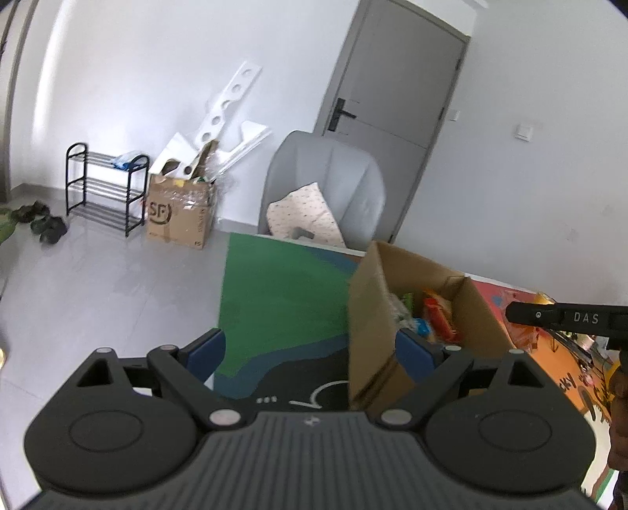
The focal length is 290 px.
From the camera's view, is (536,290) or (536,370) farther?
(536,290)

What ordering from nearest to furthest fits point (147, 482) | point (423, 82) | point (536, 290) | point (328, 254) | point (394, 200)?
point (147, 482) < point (328, 254) < point (536, 290) < point (423, 82) < point (394, 200)

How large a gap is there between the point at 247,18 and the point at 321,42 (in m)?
0.505

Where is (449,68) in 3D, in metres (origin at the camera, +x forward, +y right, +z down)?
(1.630, 1.012, -1.434)

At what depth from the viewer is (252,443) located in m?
0.050

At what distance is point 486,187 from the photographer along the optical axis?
1.397 meters

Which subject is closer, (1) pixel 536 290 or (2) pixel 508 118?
(1) pixel 536 290

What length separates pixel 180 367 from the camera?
0.079 m

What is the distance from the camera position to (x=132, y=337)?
1.048m

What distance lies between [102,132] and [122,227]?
0.705 m

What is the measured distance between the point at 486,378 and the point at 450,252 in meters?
1.734

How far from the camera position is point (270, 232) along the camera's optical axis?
1.015 metres

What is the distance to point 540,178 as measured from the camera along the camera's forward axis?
102.8 centimetres

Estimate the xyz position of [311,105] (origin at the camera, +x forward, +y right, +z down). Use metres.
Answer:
(1.690, -0.003, -1.009)

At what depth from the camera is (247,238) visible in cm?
49.4

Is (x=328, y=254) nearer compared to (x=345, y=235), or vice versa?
(x=328, y=254)

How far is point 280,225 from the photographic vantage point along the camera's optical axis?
3.296 feet

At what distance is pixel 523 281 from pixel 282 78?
1.758 meters

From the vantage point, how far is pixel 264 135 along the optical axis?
1619 millimetres

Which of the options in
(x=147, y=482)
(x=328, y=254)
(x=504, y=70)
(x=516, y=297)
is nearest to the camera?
(x=147, y=482)

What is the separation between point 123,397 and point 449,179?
2004 mm

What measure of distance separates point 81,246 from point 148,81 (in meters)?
1.117

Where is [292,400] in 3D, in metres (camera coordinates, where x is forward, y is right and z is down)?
(0.249, -0.018, 0.127)
